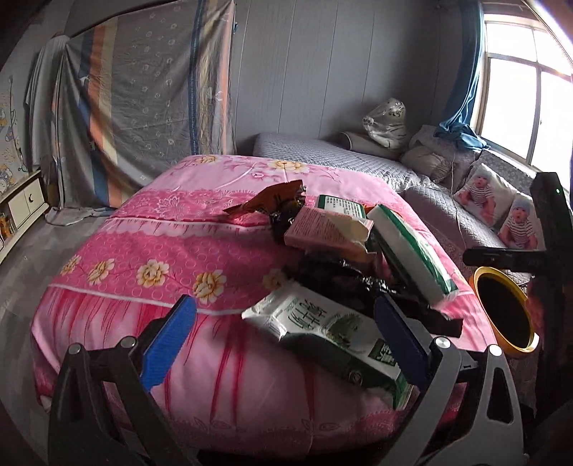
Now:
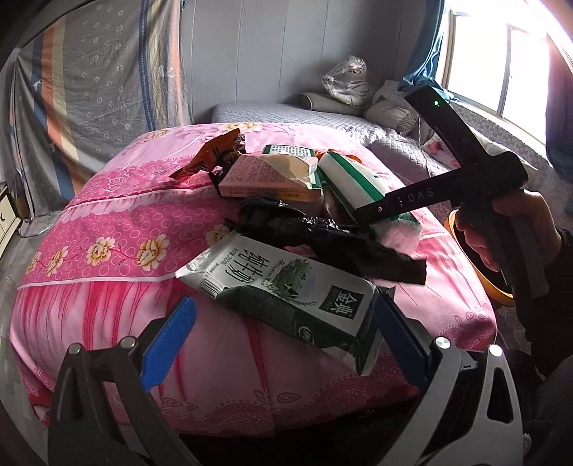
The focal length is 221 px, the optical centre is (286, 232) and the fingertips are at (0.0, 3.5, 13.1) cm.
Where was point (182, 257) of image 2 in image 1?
[241, 296]
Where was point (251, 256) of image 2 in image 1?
[311, 306]
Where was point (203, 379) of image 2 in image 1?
[258, 408]
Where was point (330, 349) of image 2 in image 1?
[374, 389]
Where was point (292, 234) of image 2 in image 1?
[351, 291]
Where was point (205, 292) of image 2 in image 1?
[267, 333]
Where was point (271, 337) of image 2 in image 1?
[323, 377]
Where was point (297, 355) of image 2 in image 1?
[343, 392]
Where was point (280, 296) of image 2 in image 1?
[338, 345]
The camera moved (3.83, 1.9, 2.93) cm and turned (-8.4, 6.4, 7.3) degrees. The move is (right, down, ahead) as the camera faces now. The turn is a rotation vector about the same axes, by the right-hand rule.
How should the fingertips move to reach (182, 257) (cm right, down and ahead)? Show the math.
Match in image 1: (241, 296)
Lens distortion: too large to triangulate
Depth by eye: about 21.6 cm
Right of the camera: about -11.1 cm
Down from the camera: about 2.6 cm
Offset = (right, down, depth) - fingertips = (-11.1, 2.6, 21.6) - (0.0, 3.5, 13.1) = (-11.1, -0.9, 8.5) cm
Would the fingertips close on that exact spot? no
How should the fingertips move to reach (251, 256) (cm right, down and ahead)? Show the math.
Match in image 1: (311, 306)
Lens distortion: small
Corrected for the turn = (311, 306) rotated by (8.4, -6.4, -7.3) degrees = (293, 269)
Shift in x = 293 - 251 = 42 px
Pixels from centre = 293 - 286 = 7 px
Depth = (focal length * move right - pixels from centre * move ahead) / shift = (221 * 3.83 - 7 * 2.93) / 42 = (846.43 - 20.51) / 42 = 825.92 / 42 = 19.7 cm
Right of the camera = (x - centre x) * depth / focal length = (251 - 286) * 19.7 / 221 = -3.1 cm
Down from the camera = (y - centre y) * depth / focal length = (256 - 232) * 19.7 / 221 = 2.1 cm
Offset = (right, down, depth) - fingertips = (-3.1, 2.1, 19.7) - (0.0, 3.5, 13.1) = (-3.1, -1.4, 6.6) cm
Would the fingertips close on that exact spot? no
